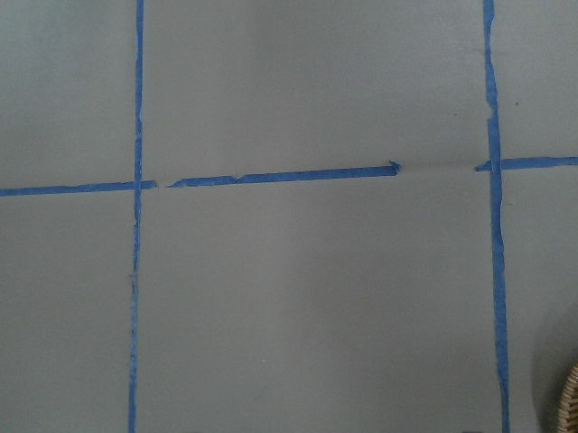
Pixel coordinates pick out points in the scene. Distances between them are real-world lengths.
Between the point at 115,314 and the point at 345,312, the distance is 279 mm.
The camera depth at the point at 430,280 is 406 mm.
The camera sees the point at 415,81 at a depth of 423 mm.
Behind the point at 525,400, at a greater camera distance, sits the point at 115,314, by 129 mm.
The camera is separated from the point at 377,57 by 436 mm.
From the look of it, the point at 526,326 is 380 mm from the camera.
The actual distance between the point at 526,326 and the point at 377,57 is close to 299 mm.
